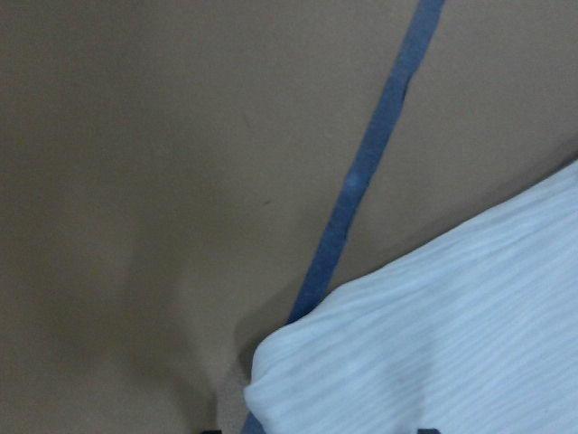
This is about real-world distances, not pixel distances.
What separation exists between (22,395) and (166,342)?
0.150 ft

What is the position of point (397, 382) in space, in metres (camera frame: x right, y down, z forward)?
(0.041, 0.061, 0.157)

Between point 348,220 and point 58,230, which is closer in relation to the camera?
point 58,230

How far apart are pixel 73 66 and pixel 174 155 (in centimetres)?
3.8

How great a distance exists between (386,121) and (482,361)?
10.0 centimetres

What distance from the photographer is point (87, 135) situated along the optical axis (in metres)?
0.12

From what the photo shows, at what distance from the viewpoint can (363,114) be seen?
5.70 inches

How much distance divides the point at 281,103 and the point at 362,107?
0.03 m

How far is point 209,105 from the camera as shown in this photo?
0.432 feet

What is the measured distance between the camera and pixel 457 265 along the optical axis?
0.16 meters

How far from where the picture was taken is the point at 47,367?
13.0cm

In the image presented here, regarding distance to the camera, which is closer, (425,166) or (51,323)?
(51,323)

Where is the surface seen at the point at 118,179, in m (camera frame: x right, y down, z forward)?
(-0.052, -0.012, 0.128)

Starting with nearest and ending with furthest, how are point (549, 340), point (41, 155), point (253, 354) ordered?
point (41, 155) < point (253, 354) < point (549, 340)

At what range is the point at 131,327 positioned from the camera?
135 mm

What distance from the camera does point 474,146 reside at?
0.16 m

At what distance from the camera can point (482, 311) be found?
16.1 centimetres

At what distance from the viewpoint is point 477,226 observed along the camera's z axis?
6.19 inches

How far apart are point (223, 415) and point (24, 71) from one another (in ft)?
0.41

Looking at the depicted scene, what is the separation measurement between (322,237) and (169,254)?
52 millimetres

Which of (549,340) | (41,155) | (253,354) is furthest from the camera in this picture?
(549,340)

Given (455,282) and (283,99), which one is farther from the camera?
(455,282)

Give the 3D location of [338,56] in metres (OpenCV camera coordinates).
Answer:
(0.016, -0.055, 0.141)
